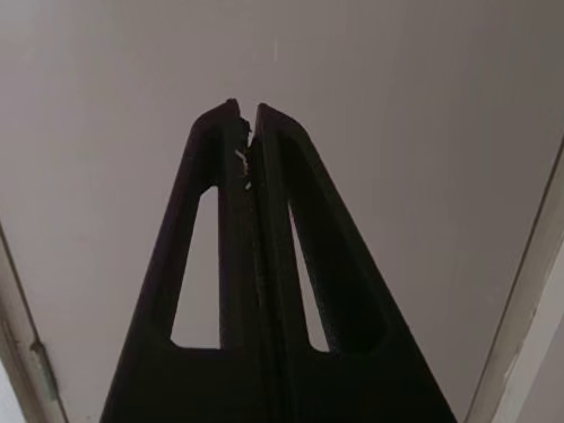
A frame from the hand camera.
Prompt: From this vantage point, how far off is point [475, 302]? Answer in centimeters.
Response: around 79.5 cm

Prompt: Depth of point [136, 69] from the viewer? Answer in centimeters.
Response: around 55.9 cm

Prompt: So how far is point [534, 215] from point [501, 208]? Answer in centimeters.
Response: around 3.4 cm

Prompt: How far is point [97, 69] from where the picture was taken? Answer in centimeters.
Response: around 55.6 cm

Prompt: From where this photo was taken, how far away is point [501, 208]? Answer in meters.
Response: around 0.699 m

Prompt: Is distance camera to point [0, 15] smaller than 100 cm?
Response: yes

